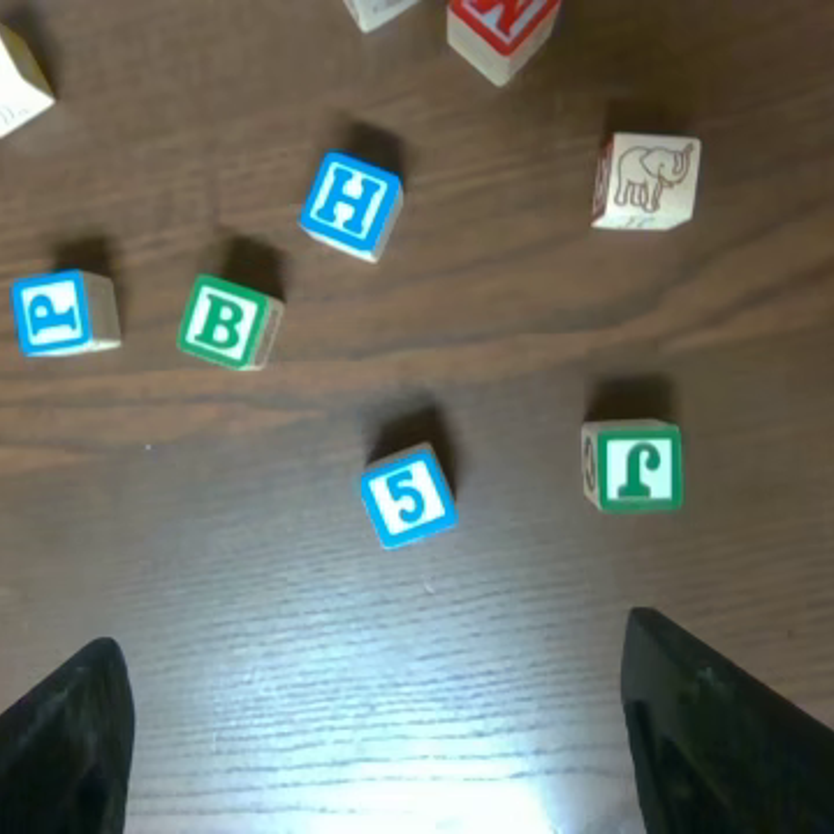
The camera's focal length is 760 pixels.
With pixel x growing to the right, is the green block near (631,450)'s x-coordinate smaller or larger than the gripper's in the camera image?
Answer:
larger
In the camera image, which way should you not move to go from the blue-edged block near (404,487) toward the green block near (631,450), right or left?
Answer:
left
